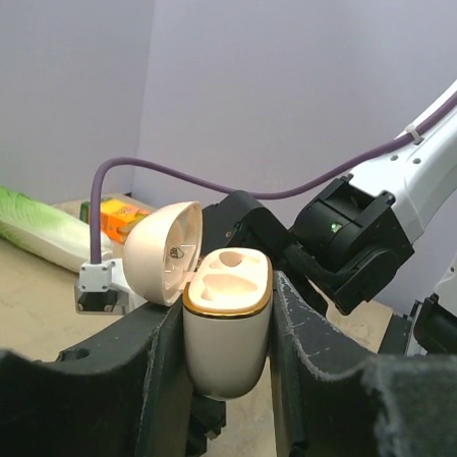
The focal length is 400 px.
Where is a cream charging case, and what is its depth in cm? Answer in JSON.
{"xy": [227, 293], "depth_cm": 10.8}
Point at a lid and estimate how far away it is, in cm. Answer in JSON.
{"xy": [164, 243], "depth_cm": 10.1}
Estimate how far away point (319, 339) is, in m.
0.085
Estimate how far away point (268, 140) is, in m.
0.840
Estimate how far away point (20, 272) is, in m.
0.581
